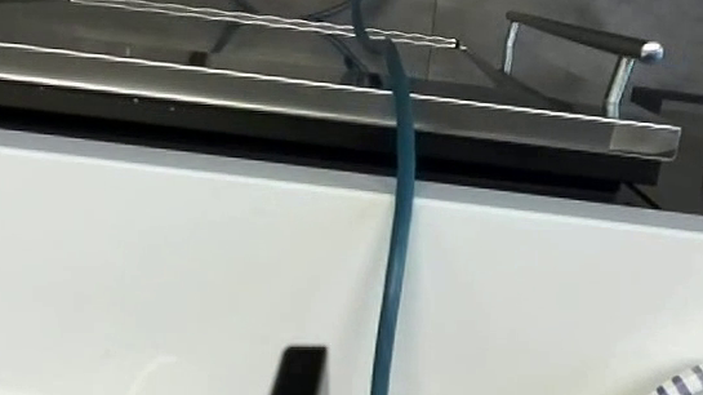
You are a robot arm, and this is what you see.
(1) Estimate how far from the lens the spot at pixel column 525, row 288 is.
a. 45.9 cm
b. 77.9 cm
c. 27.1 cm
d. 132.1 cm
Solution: a.
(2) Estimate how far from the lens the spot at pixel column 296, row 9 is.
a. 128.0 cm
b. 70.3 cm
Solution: a.
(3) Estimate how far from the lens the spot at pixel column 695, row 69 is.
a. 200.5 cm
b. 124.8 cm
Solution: b.
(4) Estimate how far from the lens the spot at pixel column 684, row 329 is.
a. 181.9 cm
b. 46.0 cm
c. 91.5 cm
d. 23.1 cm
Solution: b.
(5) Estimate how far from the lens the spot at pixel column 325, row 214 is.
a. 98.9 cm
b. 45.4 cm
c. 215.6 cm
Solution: b.
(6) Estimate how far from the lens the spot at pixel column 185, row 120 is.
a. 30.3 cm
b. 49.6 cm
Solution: b.
